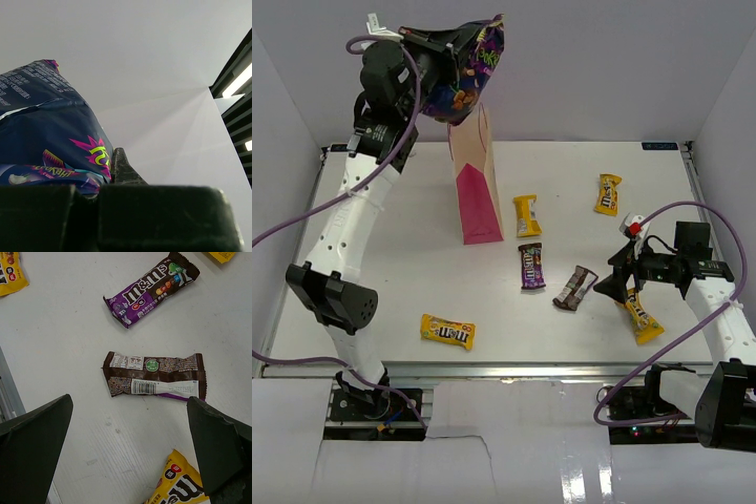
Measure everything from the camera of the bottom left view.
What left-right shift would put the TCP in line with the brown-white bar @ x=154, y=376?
Approximately 2.6 cm right.

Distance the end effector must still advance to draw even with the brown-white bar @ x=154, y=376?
Something like 8.6 cm.

